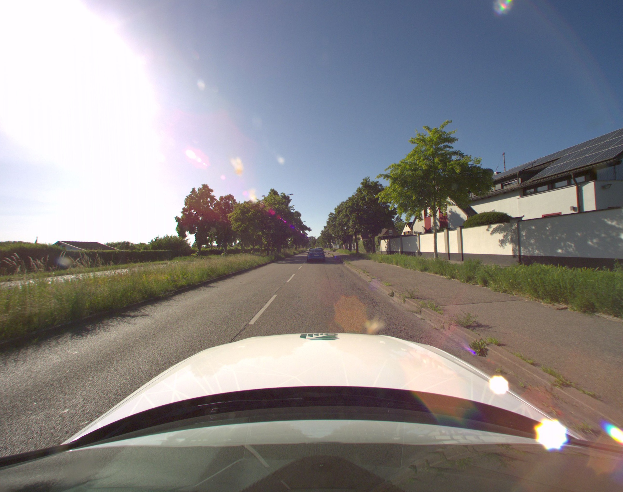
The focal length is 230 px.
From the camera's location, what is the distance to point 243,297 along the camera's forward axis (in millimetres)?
7480

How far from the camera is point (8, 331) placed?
4.14 metres

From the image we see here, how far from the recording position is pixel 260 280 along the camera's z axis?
38.3ft

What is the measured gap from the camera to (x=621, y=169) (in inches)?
504

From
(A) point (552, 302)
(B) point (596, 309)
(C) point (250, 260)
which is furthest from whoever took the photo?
(C) point (250, 260)

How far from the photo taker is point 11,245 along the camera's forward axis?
22113mm

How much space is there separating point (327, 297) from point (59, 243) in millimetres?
40707

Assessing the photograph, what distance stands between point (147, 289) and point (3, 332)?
3.57m

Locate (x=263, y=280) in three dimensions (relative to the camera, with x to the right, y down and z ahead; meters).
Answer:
(-2.62, 1.77, 11.61)

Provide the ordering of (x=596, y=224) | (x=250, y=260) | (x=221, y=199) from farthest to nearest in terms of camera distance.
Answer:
1. (x=221, y=199)
2. (x=250, y=260)
3. (x=596, y=224)

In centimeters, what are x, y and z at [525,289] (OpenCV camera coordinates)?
(478, 100, 531)

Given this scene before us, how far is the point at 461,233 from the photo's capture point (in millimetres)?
14212

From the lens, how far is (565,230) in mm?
8293

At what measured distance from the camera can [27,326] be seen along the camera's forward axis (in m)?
4.38

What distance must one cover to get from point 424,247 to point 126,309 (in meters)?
19.3

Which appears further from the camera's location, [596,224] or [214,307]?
[596,224]

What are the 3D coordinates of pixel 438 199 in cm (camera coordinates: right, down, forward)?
(540, -195, 1031)

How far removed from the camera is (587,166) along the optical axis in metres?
12.5

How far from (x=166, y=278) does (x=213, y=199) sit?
131 ft

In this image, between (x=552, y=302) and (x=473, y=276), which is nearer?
(x=552, y=302)

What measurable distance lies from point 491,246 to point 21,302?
16.7 m

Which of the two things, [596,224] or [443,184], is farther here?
[443,184]

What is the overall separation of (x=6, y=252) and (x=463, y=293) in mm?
35090
